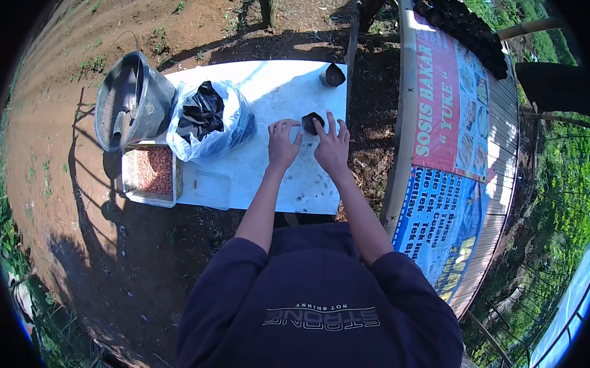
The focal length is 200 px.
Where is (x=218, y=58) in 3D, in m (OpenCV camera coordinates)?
(-0.532, -0.875, 1.124)

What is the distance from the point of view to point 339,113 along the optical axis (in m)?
0.574

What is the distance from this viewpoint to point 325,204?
0.637 meters

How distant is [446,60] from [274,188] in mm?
765

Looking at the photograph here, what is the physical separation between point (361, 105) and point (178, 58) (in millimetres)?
1332

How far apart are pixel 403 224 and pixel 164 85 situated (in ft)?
2.938

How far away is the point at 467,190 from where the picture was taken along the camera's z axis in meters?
0.572

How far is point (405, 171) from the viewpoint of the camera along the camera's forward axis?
1.808ft

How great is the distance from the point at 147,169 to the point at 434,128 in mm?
1024

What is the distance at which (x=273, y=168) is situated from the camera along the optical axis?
18.51 inches

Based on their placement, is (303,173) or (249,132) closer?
(249,132)

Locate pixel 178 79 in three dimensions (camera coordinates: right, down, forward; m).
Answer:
(-0.469, -0.423, 0.628)

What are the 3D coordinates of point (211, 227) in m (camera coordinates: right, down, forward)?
(-0.618, 0.318, 1.375)

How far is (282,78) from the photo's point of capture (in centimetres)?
56.0

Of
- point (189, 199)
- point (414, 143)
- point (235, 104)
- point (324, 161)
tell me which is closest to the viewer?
point (235, 104)

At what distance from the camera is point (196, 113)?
1.454 feet

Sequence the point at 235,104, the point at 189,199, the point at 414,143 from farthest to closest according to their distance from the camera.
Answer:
the point at 189,199, the point at 414,143, the point at 235,104

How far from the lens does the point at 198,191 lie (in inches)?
25.30

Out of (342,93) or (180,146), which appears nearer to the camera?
(180,146)

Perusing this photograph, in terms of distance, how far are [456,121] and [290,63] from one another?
2.009ft

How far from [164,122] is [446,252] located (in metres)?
1.163

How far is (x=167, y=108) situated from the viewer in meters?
0.517

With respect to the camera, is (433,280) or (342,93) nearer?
(342,93)
